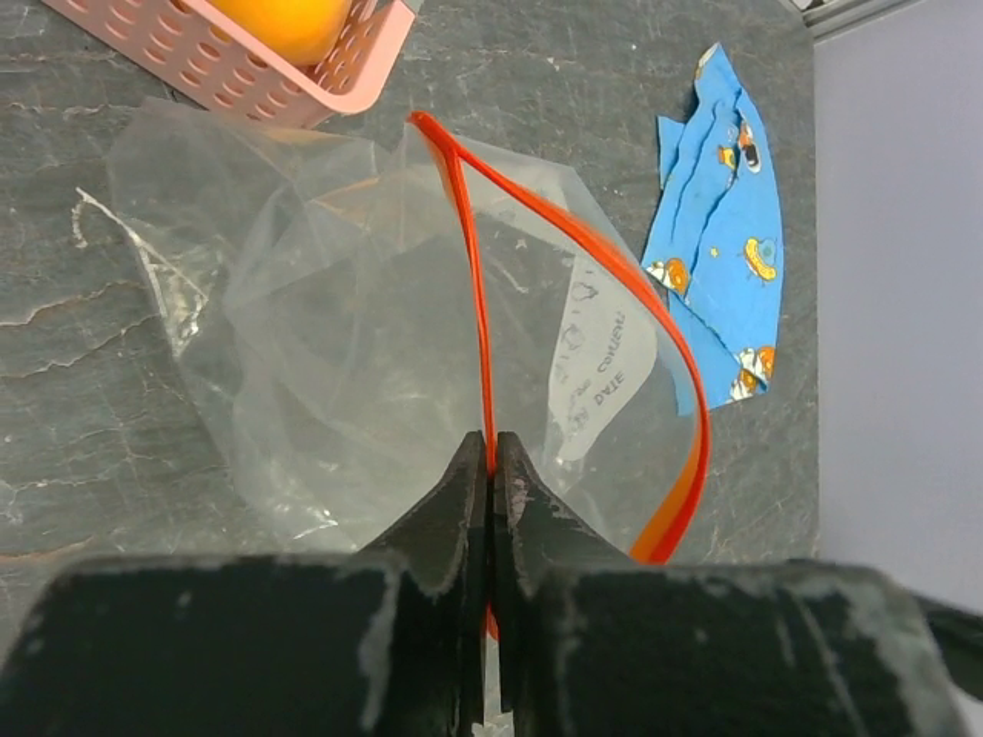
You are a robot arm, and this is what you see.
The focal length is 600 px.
Q1. Say someone nudges the pink basket at (178, 39) straight away from the middle of the picture. Would it slide left or right?
A1. Left.

Q2. If someone looks at a mirrored copy of this photo, which side, right or left, should they search for the pink basket at (178, 39)?
A2. Right.

